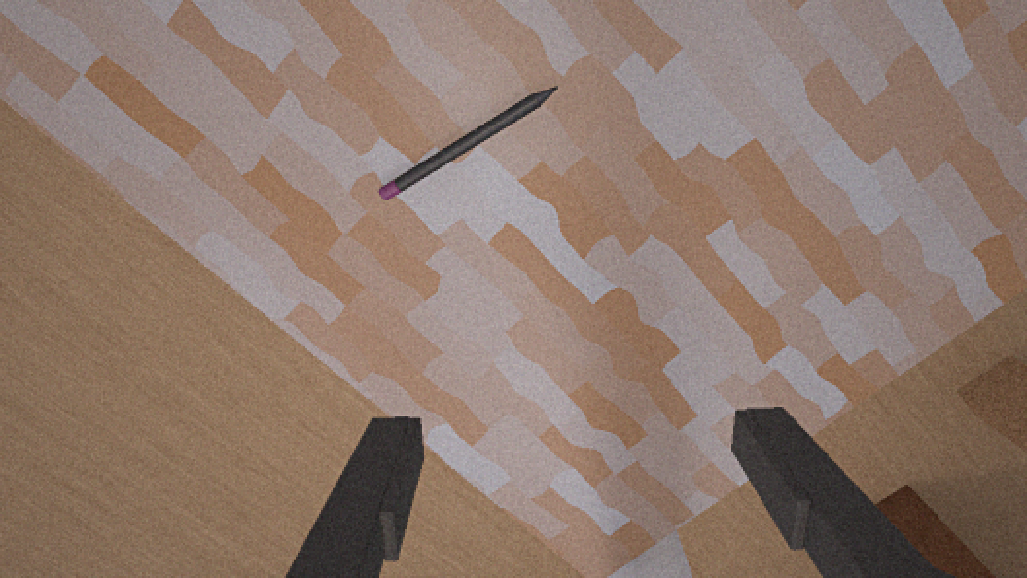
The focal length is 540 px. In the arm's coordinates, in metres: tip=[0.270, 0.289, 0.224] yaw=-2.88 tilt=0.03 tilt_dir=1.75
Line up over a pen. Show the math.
Pen: pixel (465, 143)
Going straight down, the gripper lands at: (537, 180)
Error right in the image ~ -0.045 m
Error up in the image ~ 0.026 m
Image right, in the arm's axes = (cos(yaw), sin(yaw)) = (cos(-2.88), sin(-2.88)) = (-0.966, -0.259)
Image up, in the arm's axes = (-sin(yaw), cos(yaw)) = (0.259, -0.966)
Move = error right * image right + error up * image up = -0.045 * (-0.966, -0.259) + 0.026 * (0.259, -0.966) = (0.050, -0.013) m
Target = tip + move = (0.270, 0.289) + (0.050, -0.013) = (0.320, 0.276) m
Length of the move = sqrt(0.050**2 + (-0.013)**2) = 0.052 m
Lined up to begin with (within 0.02 m)? 0.052 >= 0.02, so no
